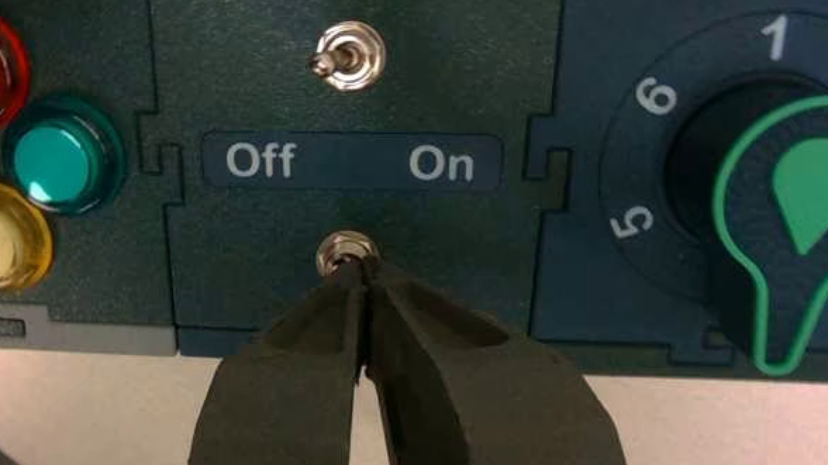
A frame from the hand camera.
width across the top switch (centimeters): 1.7
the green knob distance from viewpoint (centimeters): 12.5
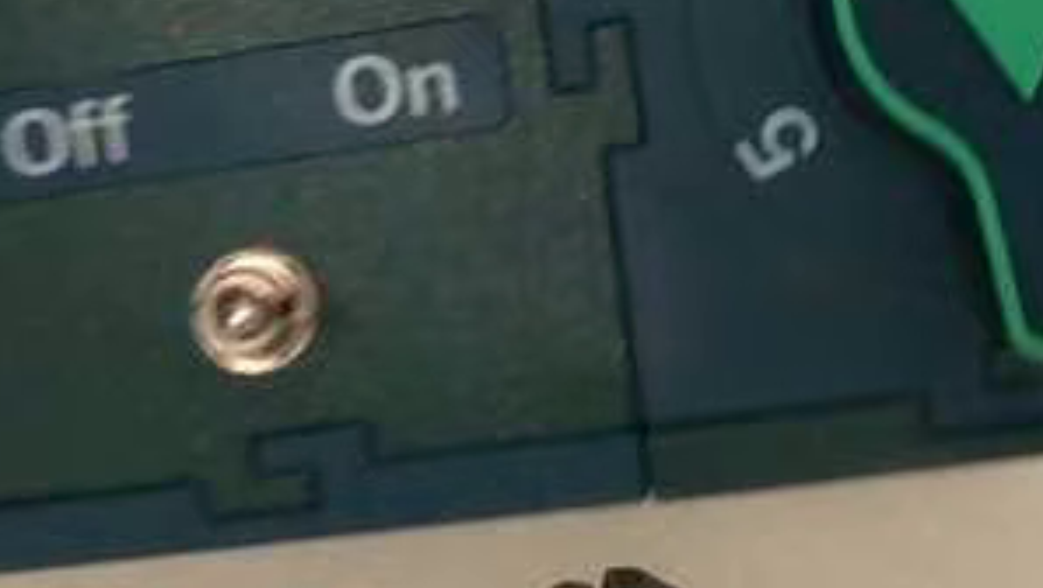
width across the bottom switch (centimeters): 1.8
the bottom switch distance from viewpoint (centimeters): 20.2
